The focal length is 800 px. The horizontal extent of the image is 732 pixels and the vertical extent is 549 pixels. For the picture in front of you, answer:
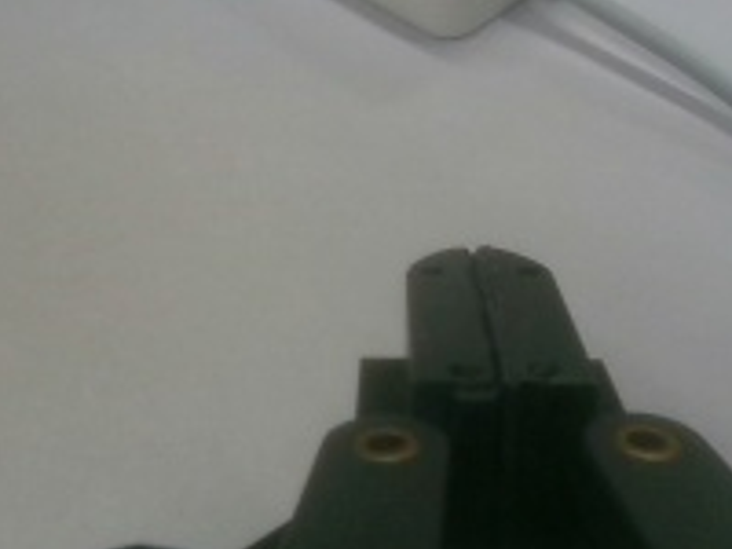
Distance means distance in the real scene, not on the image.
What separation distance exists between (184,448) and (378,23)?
166mm

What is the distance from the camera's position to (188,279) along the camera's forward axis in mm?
221

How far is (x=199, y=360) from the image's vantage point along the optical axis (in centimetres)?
20.6

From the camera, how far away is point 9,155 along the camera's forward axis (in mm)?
258

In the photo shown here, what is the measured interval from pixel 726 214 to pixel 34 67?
0.768 ft

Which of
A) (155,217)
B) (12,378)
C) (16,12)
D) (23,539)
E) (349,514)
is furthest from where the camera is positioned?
(16,12)

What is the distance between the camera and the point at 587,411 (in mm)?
81

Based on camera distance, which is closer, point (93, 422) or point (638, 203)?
point (93, 422)

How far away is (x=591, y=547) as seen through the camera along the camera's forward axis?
0.239 ft

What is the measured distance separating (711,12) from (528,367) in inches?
9.30

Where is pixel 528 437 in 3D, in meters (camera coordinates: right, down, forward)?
(0.017, 0.017, 0.081)

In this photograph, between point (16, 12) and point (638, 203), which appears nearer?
point (638, 203)

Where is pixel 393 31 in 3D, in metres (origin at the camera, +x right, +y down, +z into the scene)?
(0.010, -0.086, 0.278)

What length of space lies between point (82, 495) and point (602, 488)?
15.1 centimetres

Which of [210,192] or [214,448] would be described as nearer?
[214,448]

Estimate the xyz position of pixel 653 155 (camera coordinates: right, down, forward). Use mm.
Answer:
(86, -36, 233)

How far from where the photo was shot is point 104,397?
0.202 metres

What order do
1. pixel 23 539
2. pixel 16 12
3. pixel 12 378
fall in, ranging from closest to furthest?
pixel 23 539 → pixel 12 378 → pixel 16 12

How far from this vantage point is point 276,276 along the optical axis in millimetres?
219

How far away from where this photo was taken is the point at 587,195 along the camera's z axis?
0.226 m

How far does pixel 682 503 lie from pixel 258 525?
0.430 feet

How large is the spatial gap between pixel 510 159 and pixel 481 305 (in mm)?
146

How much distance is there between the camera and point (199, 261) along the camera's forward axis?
0.225 meters
